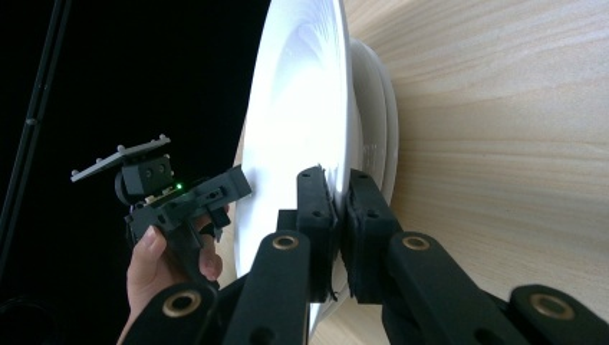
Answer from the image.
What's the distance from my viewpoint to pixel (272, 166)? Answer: 24.7 cm.
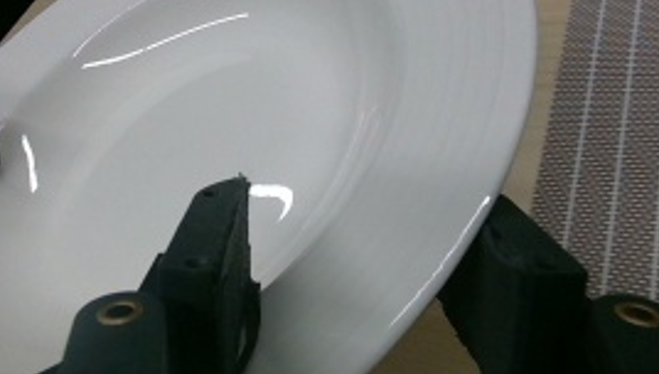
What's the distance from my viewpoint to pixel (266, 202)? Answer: 15.0 cm.
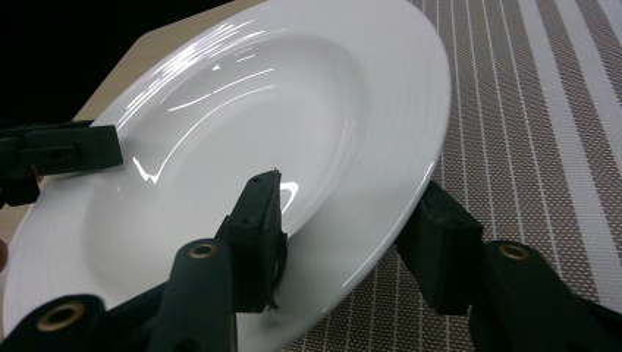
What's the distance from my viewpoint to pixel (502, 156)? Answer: 19.7 cm.
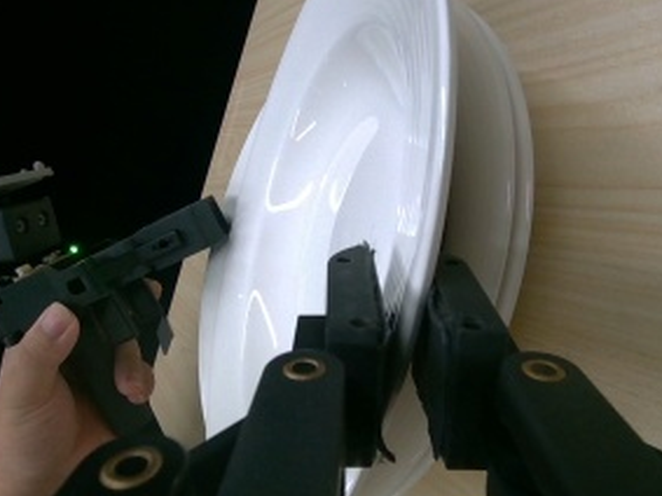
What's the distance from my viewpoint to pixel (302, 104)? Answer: 24.2 cm.
